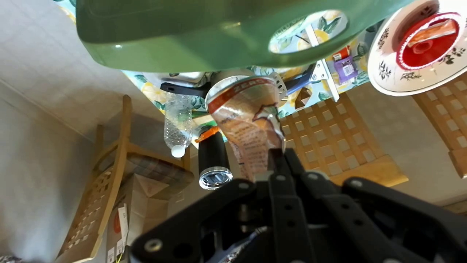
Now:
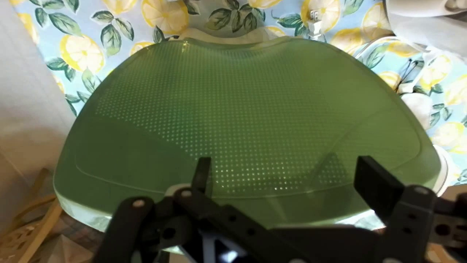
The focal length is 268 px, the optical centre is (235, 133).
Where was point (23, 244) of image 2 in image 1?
[107, 185]
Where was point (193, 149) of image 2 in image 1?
out of view
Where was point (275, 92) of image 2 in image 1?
out of view
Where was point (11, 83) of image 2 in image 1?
[37, 53]
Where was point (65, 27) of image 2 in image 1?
out of view
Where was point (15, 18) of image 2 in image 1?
out of view
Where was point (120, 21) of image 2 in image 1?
out of view
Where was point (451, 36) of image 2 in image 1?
out of view
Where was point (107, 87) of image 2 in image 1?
out of view
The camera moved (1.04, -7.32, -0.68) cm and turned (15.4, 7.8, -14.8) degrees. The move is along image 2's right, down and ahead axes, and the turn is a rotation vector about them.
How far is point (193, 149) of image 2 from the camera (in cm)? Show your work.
In image 1: out of view, so can't triangulate
Estimated depth ≈ 17.5 cm
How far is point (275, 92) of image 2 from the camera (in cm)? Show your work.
In image 1: out of view, so can't triangulate
Estimated depth ≈ 21.0 cm
